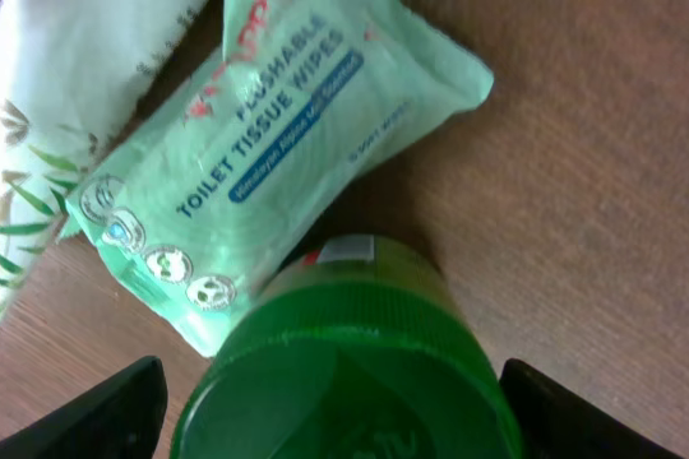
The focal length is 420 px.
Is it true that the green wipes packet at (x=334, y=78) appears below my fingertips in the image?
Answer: No.
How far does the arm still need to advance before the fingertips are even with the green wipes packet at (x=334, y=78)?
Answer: 3.6 cm ahead.
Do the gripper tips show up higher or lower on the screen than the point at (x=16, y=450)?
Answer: In the image, the gripper tips appear higher than the point at (x=16, y=450).
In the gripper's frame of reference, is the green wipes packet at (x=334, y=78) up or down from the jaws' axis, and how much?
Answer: Go 6.2 cm up.
